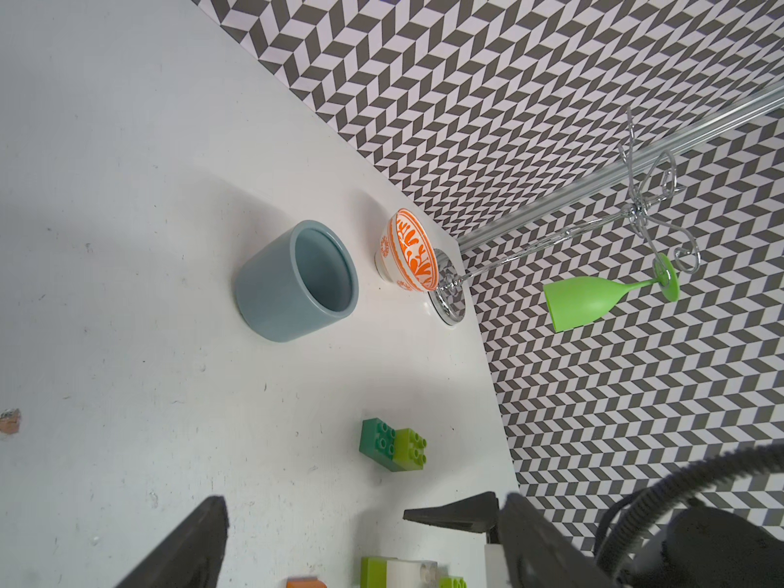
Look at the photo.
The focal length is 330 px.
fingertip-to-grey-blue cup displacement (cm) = left 3.5, up 0.3, forward 15.4
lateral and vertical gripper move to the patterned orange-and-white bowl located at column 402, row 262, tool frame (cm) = right 7.3, down 4.7
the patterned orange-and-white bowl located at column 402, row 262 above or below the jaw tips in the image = above
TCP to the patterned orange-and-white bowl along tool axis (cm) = 35.1
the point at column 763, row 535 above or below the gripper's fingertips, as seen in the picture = below
